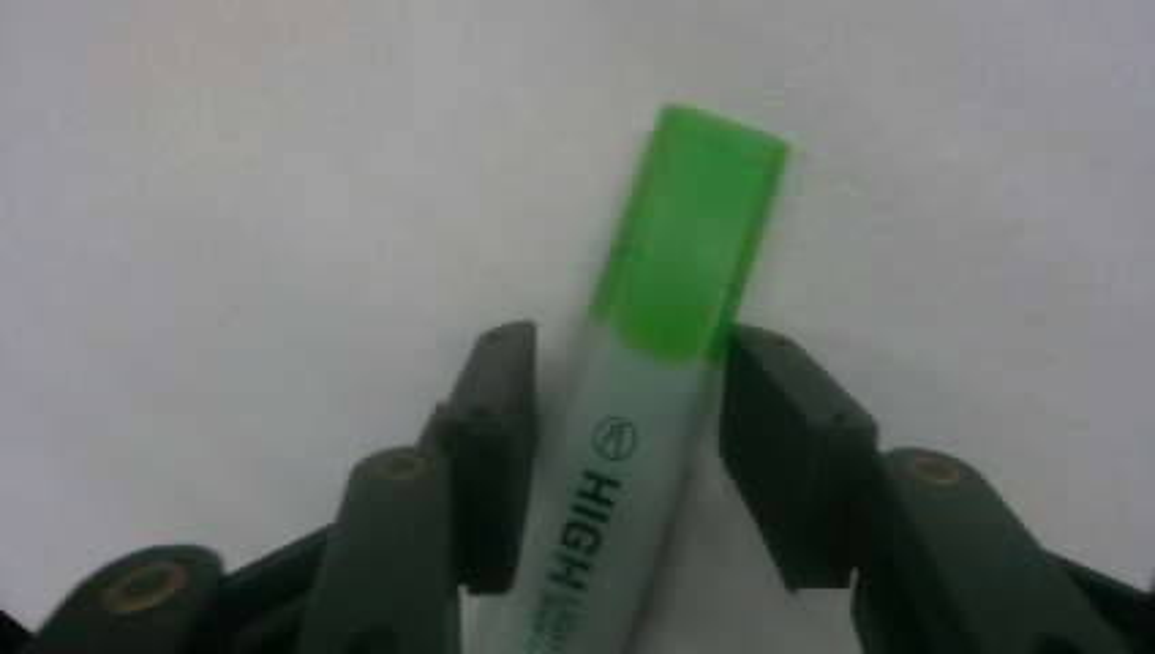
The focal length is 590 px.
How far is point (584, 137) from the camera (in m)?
0.113
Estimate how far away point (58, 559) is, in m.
0.113
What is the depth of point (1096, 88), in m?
0.110
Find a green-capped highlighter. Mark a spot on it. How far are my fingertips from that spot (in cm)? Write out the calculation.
Where the fingertips would meet: at (623, 361), depth ≈ 11.2 cm
Green-capped highlighter: at (619, 440), depth ≈ 10.0 cm
Forward = object depth - fingertip depth = 10.0 - 11.2 = -1.2 cm
Right of the fingertips ≈ -0.2 cm
Down from the fingertips ≈ 1.3 cm
Distance = √(forward² + right² + down²) = √((-1.2)² + (-0.2)² + 1.3²) = 1.8 cm
